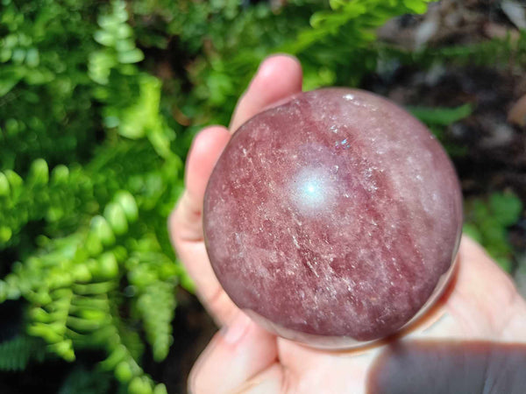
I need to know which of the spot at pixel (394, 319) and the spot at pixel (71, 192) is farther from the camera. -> the spot at pixel (71, 192)
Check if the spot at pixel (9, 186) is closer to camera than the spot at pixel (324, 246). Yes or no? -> no
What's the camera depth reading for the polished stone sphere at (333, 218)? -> 20.0cm
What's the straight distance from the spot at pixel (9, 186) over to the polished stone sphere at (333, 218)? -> 11.6cm
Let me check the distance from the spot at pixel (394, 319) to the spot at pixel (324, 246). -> 3.0cm
